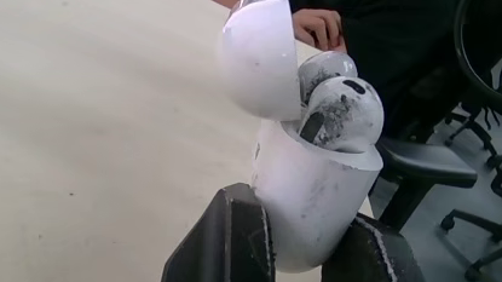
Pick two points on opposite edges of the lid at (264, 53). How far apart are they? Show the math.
Actual size: about 1.3 cm
Endpoints: (218, 55), (297, 53)
Size in pixels = sqrt((297 - 218)^2 + (55 - 53)^2) = 79 px
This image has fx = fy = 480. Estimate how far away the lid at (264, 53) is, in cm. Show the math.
Distance from the camera = focal length * actual size / size in pixels = 480 * 1.3 / 79 = 7.9 cm
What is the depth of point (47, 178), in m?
0.241
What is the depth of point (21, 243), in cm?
19.6
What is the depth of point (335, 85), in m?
0.079
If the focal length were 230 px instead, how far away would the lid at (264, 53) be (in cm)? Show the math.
Distance from the camera = focal length * actual size / size in pixels = 230 * 1.3 / 79 = 3.8 cm
